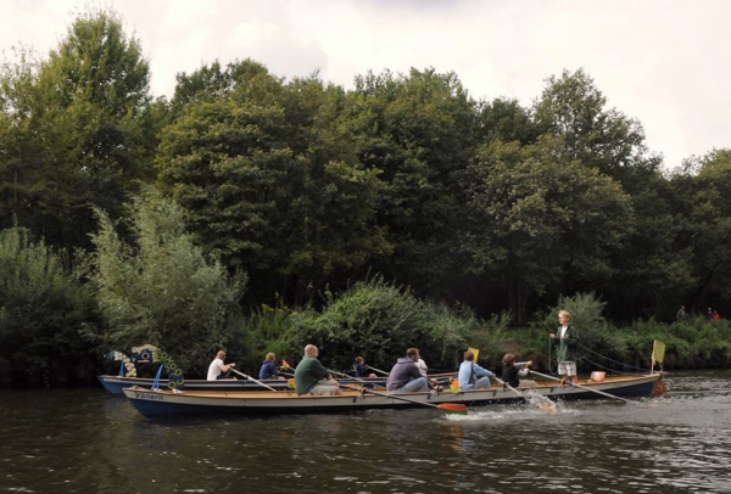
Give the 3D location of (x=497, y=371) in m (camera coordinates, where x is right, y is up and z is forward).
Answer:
(6.33, -5.98, 39.84)

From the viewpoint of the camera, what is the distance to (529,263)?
46.5m

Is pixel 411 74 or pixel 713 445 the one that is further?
pixel 411 74

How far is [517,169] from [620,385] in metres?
21.2

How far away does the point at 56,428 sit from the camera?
2041 cm

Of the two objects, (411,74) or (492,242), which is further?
(411,74)

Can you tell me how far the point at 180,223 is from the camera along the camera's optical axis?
33.0m

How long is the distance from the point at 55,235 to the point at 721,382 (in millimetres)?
33669

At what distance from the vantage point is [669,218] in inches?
2207

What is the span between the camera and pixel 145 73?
52000 mm

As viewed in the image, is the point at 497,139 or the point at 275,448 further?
the point at 497,139

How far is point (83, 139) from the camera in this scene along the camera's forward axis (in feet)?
146

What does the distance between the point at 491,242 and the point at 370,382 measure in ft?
69.8

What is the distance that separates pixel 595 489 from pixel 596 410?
1085cm

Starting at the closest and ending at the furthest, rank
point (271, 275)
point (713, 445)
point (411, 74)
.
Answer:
point (713, 445)
point (271, 275)
point (411, 74)

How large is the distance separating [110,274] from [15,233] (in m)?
5.54

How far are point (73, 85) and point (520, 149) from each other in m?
26.4

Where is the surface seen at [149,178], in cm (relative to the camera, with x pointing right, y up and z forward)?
(-1249, 398, 4809)

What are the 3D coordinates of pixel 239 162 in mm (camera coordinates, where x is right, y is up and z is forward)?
(-5604, 3763, 37000)

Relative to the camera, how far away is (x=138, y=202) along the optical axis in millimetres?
33281

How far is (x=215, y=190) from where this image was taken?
123 feet

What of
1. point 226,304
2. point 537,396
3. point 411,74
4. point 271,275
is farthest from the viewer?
point 411,74

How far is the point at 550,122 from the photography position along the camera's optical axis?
5372cm
